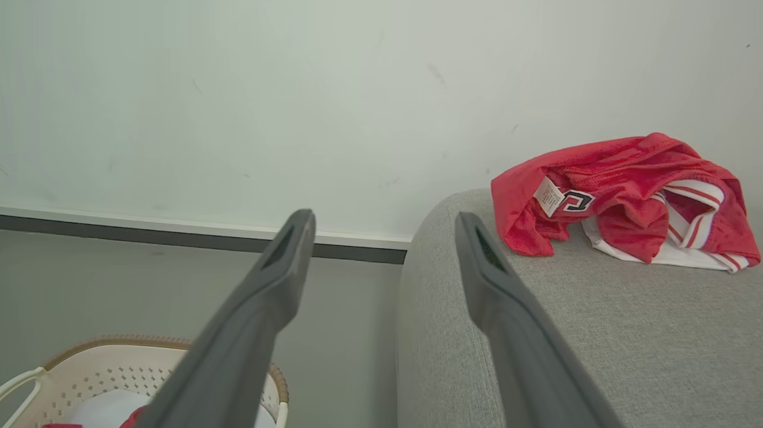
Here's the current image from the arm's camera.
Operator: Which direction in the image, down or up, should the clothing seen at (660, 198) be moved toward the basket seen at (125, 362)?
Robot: Down.
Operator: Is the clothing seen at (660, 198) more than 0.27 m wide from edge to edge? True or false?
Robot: False.
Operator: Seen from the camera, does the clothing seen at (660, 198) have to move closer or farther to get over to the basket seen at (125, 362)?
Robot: Farther.
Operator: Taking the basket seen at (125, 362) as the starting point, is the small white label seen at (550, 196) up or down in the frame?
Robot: Up.
